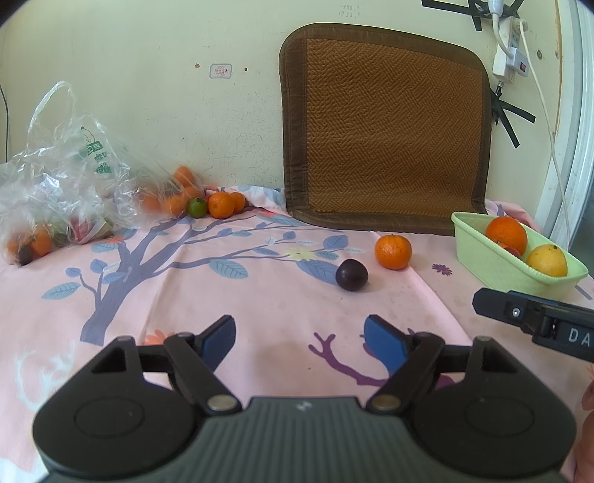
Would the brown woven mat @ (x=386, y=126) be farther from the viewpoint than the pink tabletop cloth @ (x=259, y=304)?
yes
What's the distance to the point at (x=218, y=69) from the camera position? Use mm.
338 millimeters
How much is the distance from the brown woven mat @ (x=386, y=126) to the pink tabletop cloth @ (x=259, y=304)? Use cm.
34.7 centimeters
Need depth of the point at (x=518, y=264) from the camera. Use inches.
8.0 inches
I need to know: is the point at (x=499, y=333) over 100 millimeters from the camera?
yes
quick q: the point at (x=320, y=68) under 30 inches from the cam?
yes
